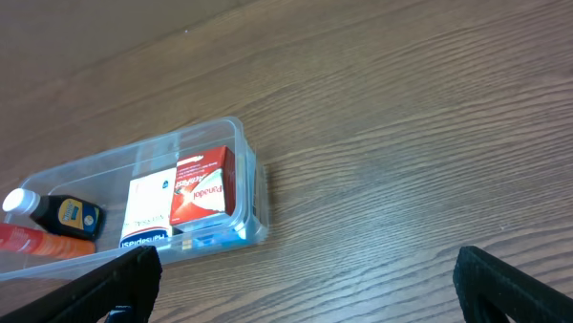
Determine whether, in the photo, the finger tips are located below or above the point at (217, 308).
The finger tips appear above the point at (217, 308) in the photo.
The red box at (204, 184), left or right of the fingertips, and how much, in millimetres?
114mm left, roughly.
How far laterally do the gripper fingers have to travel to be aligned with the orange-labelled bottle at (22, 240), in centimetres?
Looks like 33.1cm left.
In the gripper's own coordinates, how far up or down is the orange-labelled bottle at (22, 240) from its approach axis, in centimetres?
The gripper should go 17.5cm down.
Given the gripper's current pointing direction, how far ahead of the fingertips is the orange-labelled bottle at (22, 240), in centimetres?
About 21.0cm.
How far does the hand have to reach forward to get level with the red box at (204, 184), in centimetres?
About 23.3cm, forward only.
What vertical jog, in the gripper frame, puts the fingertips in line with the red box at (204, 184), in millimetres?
You'd move 112mm down.
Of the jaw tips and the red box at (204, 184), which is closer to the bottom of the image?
The jaw tips are nearer the bottom of the image than the red box at (204, 184).
